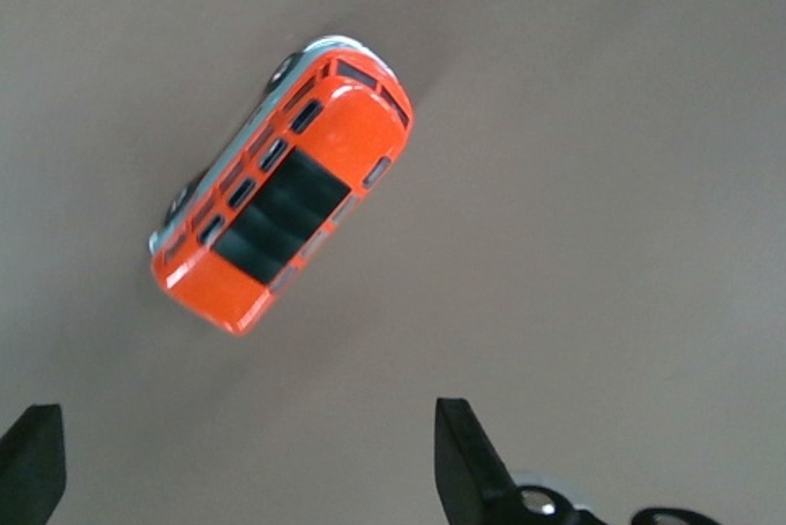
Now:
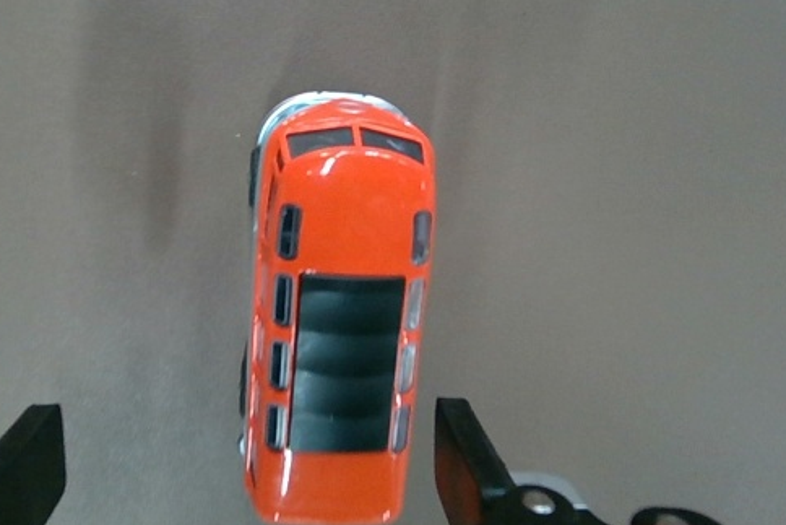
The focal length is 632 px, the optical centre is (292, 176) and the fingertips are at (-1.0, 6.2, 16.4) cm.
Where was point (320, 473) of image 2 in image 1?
[216, 274]
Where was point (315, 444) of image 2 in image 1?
[227, 254]
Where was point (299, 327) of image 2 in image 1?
[271, 177]
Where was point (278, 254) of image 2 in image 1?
[289, 125]
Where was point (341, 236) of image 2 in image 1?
[334, 140]
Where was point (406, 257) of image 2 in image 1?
[360, 178]
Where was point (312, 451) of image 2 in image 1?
[222, 257]
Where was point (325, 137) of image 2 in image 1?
[359, 76]
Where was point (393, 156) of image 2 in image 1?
[392, 114]
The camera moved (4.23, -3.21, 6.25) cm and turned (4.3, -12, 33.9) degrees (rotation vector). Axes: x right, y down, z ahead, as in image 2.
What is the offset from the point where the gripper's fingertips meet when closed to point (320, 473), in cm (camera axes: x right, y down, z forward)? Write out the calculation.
Match in image 1: (216, 274)
Lens distortion: small
With the camera's turn undone = (216, 274) rotated by (-4.3, 12, -33.9) degrees = (424, 309)
Shift in y = 309 − 473 = -164 px
Pixels from centre = 309 − 176 = 133 px
Depth = (focal length × move down − pixels from centre × move ahead) / shift = (632 × (-3.21) − 133 × 6.25) / (-164) = (-2028.72 − 831.25) / (-164) = -2859.97 / (-164) = 17.4 cm
Right of the camera = (x − centre x) × depth / focal length = (320 − 292) × 17.4 / 632 = 0.8 cm
Down from the camera = (y − centre y) × depth / focal length = (473 − 176) × 17.4 / 632 = 8.2 cm
From the fingertips = (right, down, depth) − fingertips = (0.8, 8.2, 17.4) − (-1.0, 6.2, 16.4) = (1.8, 2.0, 1.0) cm
If I closed now, would that point be between the fingertips? no
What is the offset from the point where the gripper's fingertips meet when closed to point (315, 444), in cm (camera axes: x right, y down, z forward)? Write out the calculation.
Match in image 1: (227, 254)
Lens distortion: small
With the camera's turn undone = (227, 254) rotated by (-4.3, 12, -33.9) degrees = (422, 286)
Shift in y = 286 − 444 = -158 px
Pixels from centre = 286 − 176 = 110 px
Depth = (focal length × move down − pixels from centre × move ahead) / shift = (632 × (-3.21) − 110 × 6.25) / (-158) = (-2028.72 − 687.5) / (-158) = -2716.22 / (-158) = 17.2 cm
Right of the camera = (x − centre x) × depth / focal length = (315 − 292) × 17.2 / 632 = 0.6 cm
Down from the camera = (y − centre y) × depth / focal length = (444 − 176) × 17.2 / 632 = 7.3 cm
From the fingertips = (right, down, depth) − fingertips = (0.6, 7.3, 17.2) − (-1.0, 6.2, 16.4) = (1.6, 1.1, 0.8) cm
If I closed now, would that point be between the fingertips? maybe
